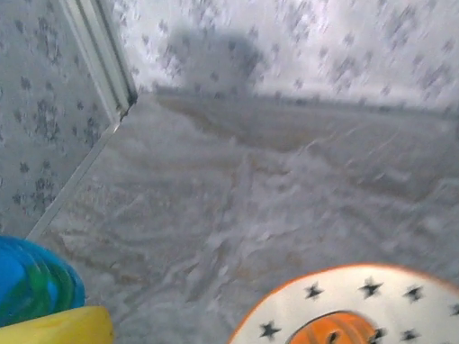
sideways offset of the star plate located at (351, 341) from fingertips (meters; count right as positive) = +0.05
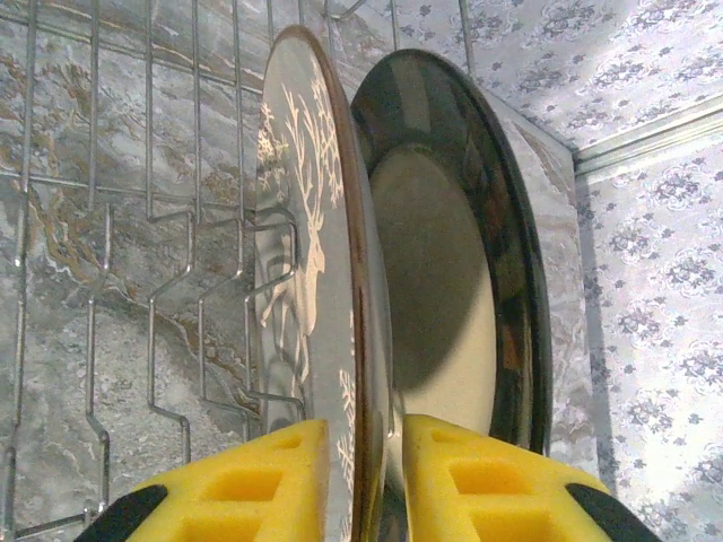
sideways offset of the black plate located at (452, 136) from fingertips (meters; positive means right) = +0.03
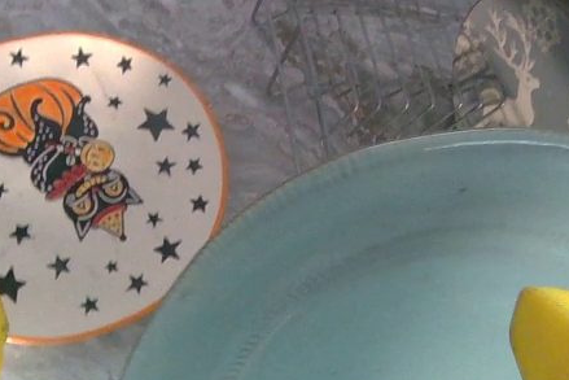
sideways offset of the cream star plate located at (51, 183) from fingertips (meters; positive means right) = -0.14
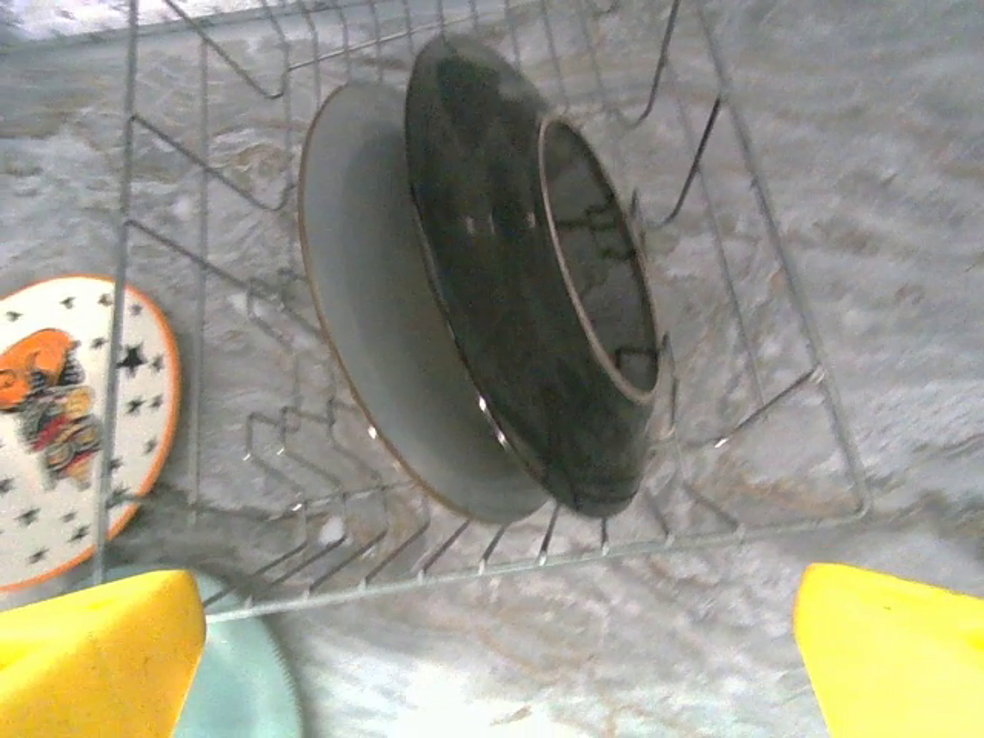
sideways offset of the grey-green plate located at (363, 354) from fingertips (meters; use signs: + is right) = -0.04
